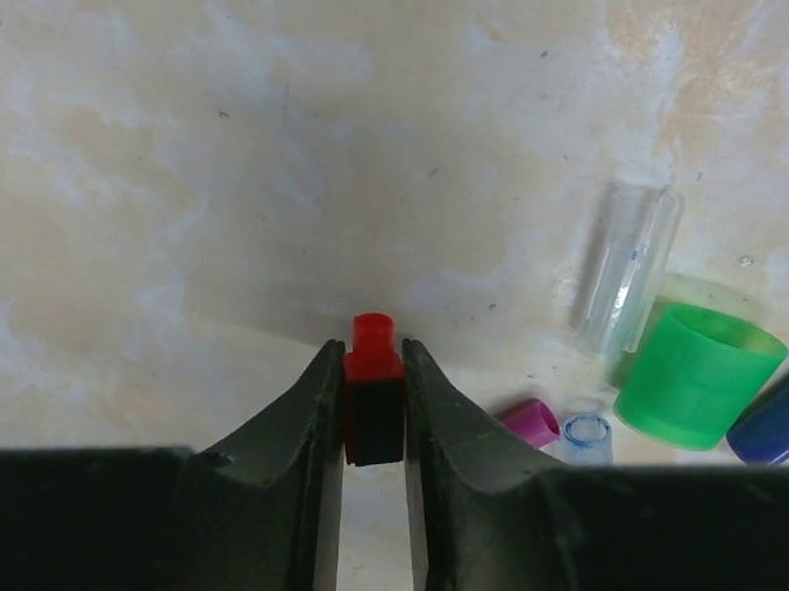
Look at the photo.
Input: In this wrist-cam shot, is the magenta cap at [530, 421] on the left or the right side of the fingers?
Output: right
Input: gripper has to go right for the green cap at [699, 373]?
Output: yes
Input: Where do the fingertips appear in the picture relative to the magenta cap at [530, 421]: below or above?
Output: above
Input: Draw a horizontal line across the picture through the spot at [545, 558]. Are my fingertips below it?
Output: no
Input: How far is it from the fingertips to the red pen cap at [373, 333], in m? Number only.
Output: 0.013
